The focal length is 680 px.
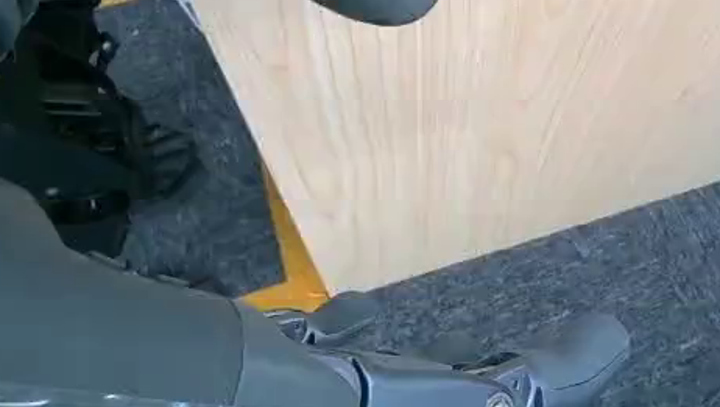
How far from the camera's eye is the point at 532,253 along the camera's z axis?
2.544 feet

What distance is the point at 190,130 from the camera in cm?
88.8

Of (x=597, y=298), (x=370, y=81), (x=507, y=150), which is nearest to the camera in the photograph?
(x=370, y=81)

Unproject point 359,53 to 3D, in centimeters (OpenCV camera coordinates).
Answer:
(0.0, -8.0, 36.0)

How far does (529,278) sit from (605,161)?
0.654 feet

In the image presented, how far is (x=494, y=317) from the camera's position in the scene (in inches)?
29.67

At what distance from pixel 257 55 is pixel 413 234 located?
1.123 ft

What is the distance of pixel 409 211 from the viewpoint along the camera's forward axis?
0.590m

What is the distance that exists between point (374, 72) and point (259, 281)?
48.2cm

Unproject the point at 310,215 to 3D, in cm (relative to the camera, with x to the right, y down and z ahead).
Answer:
(-3.6, 0.9, 54.2)

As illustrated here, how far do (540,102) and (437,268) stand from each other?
1.104ft

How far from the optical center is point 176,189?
0.858 meters

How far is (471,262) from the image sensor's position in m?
0.775

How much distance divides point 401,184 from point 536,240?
1.013ft

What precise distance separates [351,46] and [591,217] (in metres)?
0.515

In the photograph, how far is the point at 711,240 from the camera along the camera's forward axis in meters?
0.773

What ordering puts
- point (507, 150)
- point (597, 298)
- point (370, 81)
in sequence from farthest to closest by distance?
point (597, 298)
point (507, 150)
point (370, 81)

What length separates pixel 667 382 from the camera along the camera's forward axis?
0.721 m

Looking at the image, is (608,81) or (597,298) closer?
(608,81)

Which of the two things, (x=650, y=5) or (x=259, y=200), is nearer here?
(x=650, y=5)

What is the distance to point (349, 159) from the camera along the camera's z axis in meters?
0.472

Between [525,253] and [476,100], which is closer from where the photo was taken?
[476,100]

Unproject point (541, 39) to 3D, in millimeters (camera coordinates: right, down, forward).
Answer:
(110, -99, 393)
